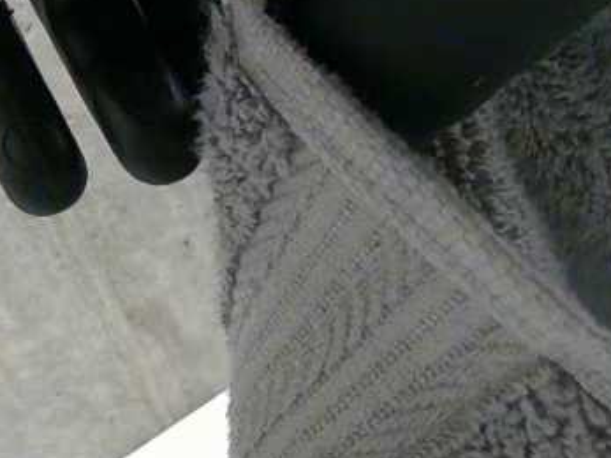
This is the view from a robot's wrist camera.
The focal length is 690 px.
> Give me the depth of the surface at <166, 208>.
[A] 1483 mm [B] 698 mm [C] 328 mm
B
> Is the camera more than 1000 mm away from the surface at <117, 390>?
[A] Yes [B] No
B
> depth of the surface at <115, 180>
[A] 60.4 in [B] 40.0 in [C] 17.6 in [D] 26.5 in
D
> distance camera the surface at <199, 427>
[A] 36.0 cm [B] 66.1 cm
B
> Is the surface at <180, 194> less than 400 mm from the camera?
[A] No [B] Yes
A
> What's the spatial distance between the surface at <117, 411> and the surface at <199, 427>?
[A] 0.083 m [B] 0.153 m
A
